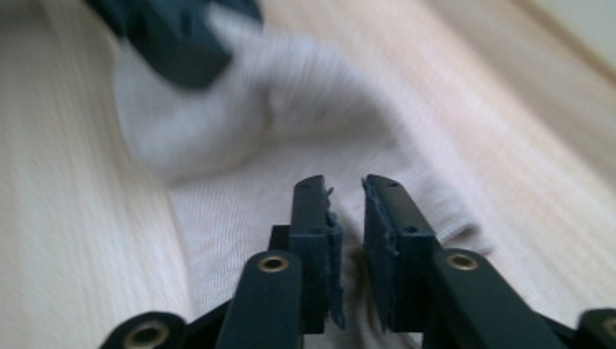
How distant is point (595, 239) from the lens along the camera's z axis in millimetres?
117

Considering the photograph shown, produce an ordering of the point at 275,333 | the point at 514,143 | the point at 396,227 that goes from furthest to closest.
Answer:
the point at 514,143, the point at 396,227, the point at 275,333

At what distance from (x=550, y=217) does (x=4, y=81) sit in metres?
0.228

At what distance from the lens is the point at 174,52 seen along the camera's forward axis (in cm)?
8.0

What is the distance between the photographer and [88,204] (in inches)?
5.10

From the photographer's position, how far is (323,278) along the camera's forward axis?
69mm

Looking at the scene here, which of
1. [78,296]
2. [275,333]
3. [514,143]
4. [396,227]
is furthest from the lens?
[514,143]

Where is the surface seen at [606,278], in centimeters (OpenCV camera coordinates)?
(9.4, 3.3, 11.1)

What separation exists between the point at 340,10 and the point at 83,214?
5.62 inches

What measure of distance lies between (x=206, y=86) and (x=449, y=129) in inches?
3.73

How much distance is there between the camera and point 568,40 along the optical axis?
0.523 ft

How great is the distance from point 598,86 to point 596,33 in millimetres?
21

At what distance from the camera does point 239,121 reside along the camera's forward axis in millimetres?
107

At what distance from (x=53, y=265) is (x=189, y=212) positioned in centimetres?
4.8

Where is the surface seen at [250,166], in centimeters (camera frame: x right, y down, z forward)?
(-1.8, -0.3, 11.7)

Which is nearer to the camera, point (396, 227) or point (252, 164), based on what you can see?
point (396, 227)

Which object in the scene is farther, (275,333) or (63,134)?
(63,134)

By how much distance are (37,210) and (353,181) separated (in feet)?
0.370

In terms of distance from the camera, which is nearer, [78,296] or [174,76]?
[174,76]

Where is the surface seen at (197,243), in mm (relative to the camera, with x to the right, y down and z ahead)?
(-35, 22, 116)

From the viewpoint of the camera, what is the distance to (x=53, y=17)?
0.594ft

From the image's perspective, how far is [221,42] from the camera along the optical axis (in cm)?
8.2

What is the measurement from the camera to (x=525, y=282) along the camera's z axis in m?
0.111
